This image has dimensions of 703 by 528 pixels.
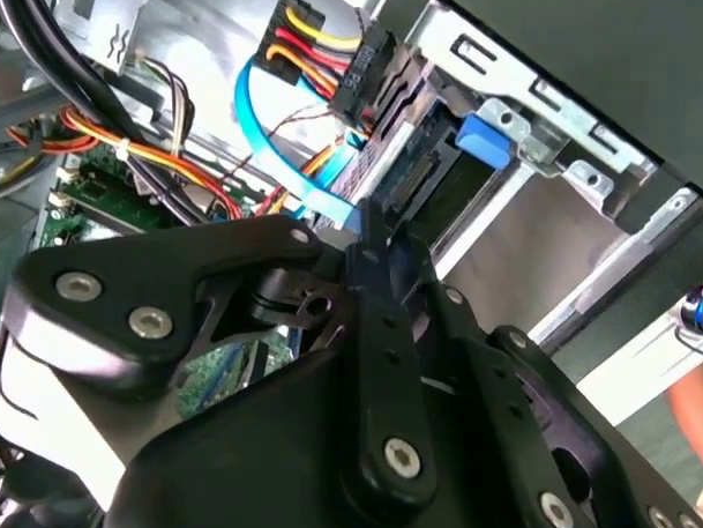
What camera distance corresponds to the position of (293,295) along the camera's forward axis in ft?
0.36

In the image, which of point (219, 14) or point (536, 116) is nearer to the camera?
point (536, 116)

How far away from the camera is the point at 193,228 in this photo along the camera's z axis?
96mm

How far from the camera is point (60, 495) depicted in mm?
308

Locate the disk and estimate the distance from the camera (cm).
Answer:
[429,178], 15.1 cm

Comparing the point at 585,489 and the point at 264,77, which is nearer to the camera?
the point at 585,489

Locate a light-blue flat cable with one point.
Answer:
[257,131]

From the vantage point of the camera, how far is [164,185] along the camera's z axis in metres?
0.23

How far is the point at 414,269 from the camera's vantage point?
0.13 metres

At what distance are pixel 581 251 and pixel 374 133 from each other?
9.6 centimetres

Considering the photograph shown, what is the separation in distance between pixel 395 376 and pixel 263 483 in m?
0.03

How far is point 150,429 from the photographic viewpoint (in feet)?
0.22

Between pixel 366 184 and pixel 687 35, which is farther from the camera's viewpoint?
pixel 366 184

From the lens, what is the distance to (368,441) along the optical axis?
0.06m

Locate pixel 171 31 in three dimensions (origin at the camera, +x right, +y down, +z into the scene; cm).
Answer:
(-10.6, -13.7, 26.6)

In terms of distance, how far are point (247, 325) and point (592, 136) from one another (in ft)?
0.35

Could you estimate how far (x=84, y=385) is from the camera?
0.07 meters

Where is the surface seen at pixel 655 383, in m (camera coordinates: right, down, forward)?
(0.274, 0.108, 0.408)

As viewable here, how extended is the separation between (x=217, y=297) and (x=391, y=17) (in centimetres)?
8.0
